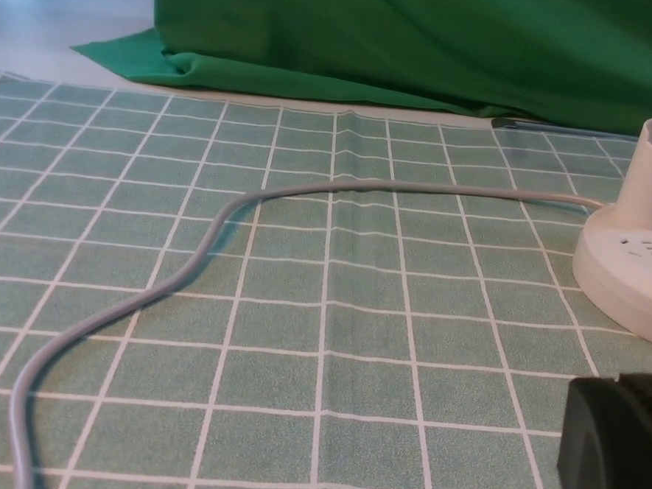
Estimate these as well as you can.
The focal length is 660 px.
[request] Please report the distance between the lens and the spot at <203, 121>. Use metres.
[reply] About 0.558 metres.
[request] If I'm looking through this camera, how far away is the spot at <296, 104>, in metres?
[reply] 0.608 metres, roughly.
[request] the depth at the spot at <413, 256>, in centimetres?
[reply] It's 41.6 centimetres away.
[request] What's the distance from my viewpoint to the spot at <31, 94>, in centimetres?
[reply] Approximately 57.5 centimetres.
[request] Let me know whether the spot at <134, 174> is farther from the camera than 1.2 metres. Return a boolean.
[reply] false
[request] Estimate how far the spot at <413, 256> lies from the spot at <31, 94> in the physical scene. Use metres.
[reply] 0.364 metres or so.
